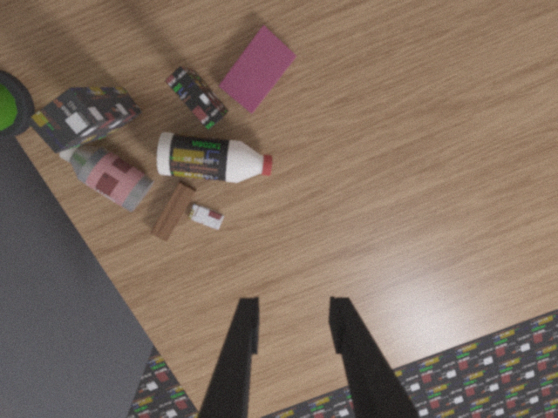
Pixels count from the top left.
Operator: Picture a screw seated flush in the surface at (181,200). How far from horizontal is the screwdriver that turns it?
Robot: about 90°
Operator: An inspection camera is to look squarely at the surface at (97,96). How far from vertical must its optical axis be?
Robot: about 90°
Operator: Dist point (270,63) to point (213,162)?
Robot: about 155 mm
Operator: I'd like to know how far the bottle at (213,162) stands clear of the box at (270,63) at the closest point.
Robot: about 41 mm
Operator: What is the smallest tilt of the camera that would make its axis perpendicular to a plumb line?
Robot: about 70°
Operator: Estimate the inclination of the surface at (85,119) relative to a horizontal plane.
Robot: about 0°
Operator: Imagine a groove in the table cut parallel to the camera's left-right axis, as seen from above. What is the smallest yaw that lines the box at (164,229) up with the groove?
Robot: about 58°
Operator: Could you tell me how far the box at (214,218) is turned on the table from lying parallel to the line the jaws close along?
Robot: about 24°
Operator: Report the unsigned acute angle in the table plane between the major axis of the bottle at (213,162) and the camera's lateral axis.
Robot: about 8°
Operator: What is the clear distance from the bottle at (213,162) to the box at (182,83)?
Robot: about 20 mm
